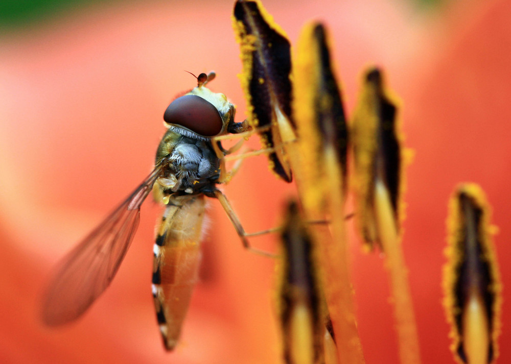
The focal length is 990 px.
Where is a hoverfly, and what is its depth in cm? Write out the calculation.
Position in the image: (176, 225)
Opposite edges: (61, 323), (227, 101)
Size in the image = √((227 − 61)² + (323 − 101)²) = 277 px
True size ≈ 1.0 cm
Depth = focal length × true size / size in the image = 990 × 1.0 / 277 = 3.6 cm
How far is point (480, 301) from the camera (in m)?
0.029
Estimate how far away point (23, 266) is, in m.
0.038
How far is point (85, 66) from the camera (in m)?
0.043
